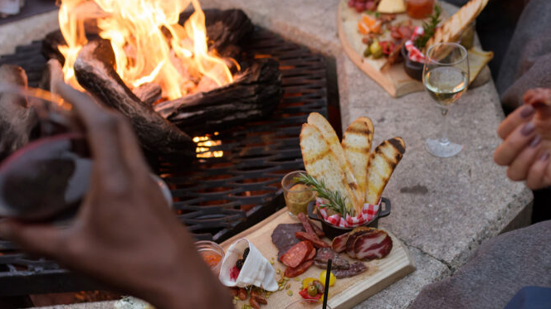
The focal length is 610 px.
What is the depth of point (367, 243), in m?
1.925
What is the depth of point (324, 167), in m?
1.980
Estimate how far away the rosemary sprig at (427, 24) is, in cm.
275.8
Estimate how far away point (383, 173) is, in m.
1.978
